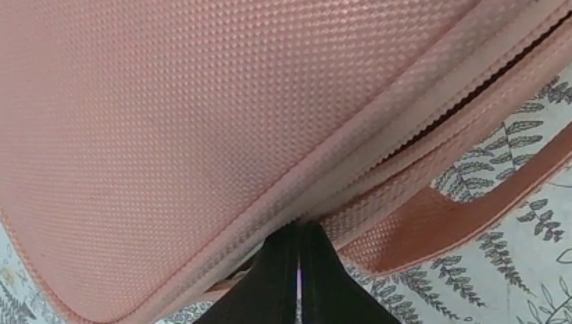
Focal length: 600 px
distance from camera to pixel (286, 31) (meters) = 0.104
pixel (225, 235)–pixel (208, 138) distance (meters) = 0.022
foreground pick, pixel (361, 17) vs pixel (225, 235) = pixel (361, 17)
